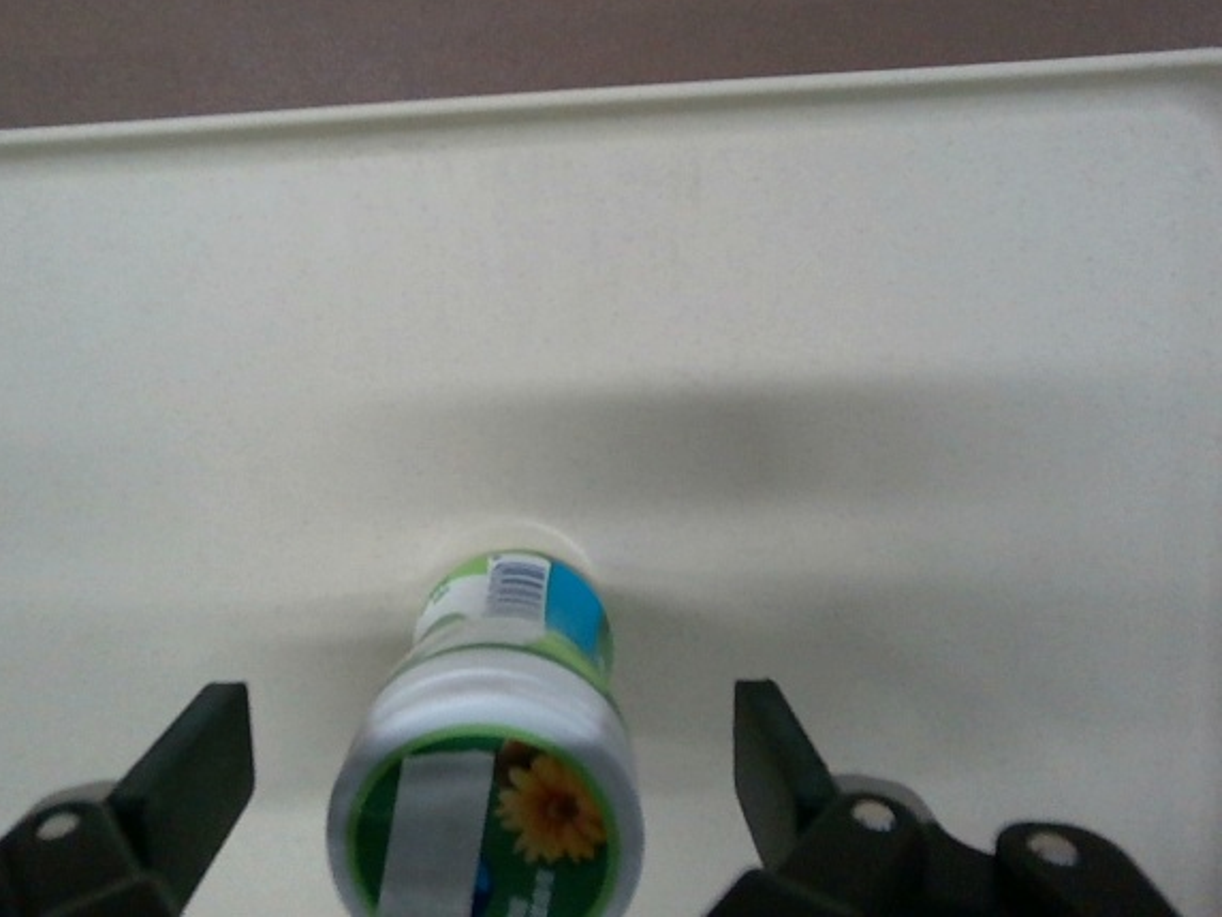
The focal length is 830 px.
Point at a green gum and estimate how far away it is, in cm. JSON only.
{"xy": [494, 747], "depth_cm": 13.5}
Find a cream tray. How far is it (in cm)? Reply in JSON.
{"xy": [815, 319], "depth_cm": 20.6}
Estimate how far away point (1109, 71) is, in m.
0.195
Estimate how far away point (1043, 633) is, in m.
0.216
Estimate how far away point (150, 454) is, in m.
0.214
